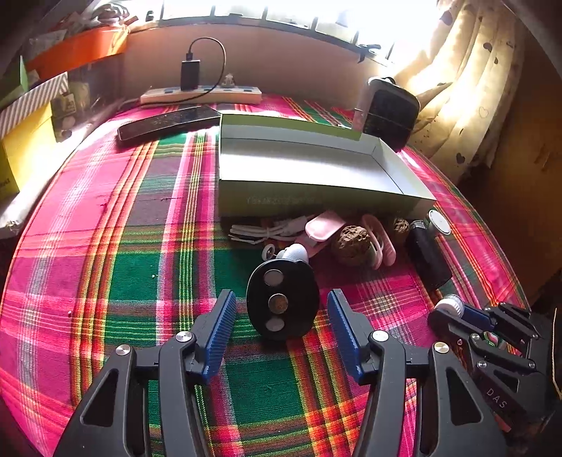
Suppose a robot labels objects in order along a horizontal pass, and the black oval gadget gets an earlier label than the black stapler. Did it start at the right or left?
Answer:
Left
If both were the same real size, which would look bigger in the photo: the dark phone or the black oval gadget?
Answer:
The black oval gadget
If each object's y is its pixel distance from the top edge of the image, which is nearer zero, the black oval gadget or the white power strip?
Answer:
The white power strip
In a left-right flipped copy of this picture, which side would the black stapler be on relative to the white power strip, left or right?
Answer:
Left
Which image direction, left or right, takes a centred tool toward the dark phone?
Answer:
Left
If something were placed exactly halfway between the dark phone and the black oval gadget, would it appear to the right of the dark phone?
Answer:
Yes
